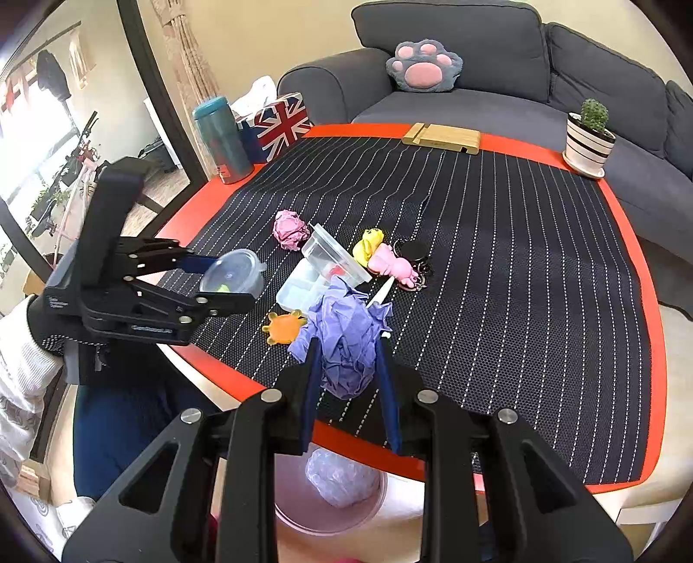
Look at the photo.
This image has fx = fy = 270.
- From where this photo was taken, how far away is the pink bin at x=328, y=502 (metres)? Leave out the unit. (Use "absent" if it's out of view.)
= 0.434
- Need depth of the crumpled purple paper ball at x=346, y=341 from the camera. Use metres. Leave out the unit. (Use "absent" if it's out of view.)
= 0.119
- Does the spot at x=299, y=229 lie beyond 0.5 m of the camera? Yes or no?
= no
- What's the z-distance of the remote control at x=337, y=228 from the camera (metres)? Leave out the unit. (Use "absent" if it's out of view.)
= absent
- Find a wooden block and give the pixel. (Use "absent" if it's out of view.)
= x=441, y=136
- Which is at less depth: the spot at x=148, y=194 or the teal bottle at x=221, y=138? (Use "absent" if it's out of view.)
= teal bottle at x=221, y=138
